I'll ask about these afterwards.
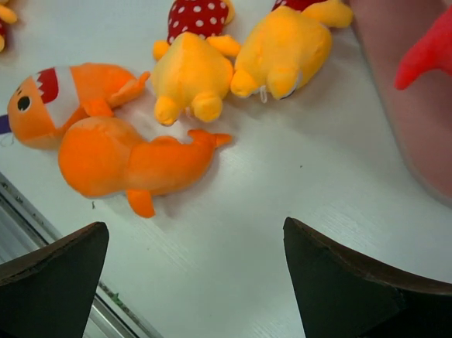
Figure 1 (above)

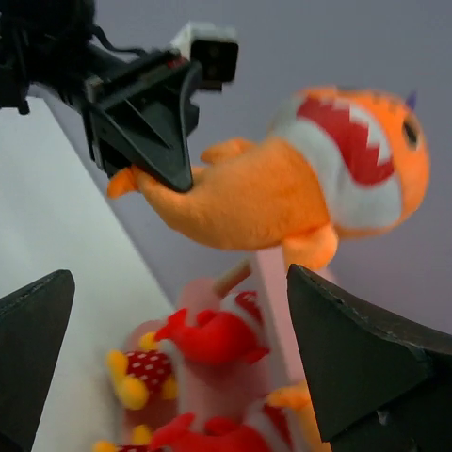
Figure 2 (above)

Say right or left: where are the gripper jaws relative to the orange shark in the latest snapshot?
Left
